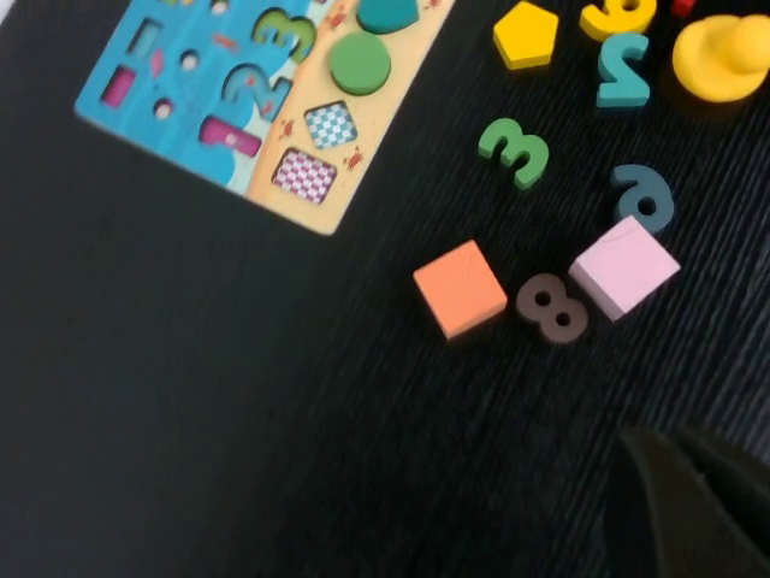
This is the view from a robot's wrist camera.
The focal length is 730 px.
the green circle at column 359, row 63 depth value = 44.4 cm
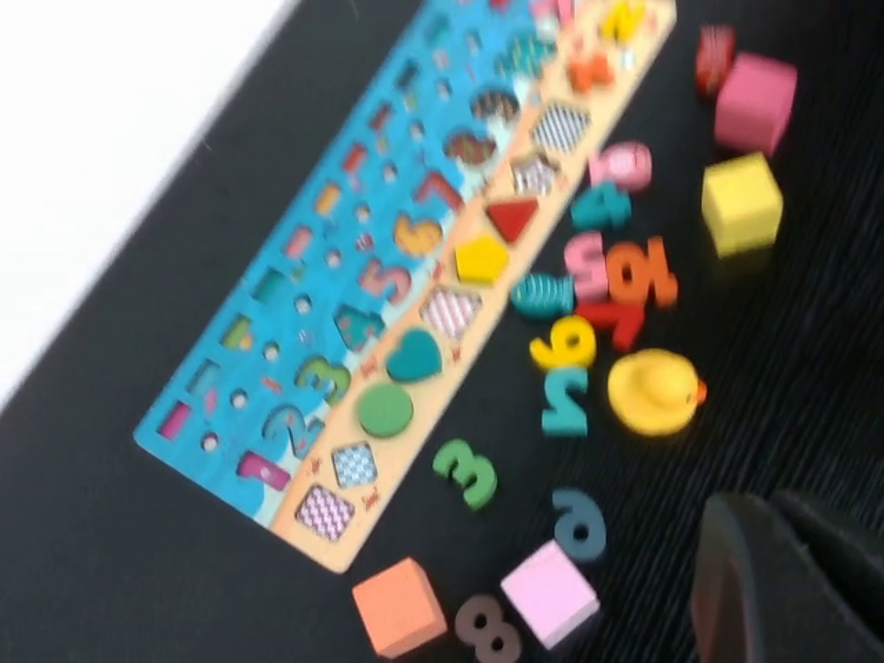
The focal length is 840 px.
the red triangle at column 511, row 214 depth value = 56.9 cm
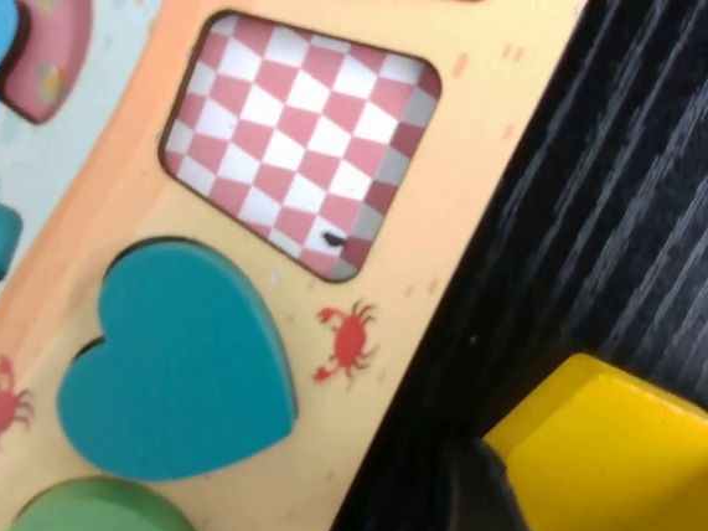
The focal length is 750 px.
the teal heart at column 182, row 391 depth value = 11.0 cm
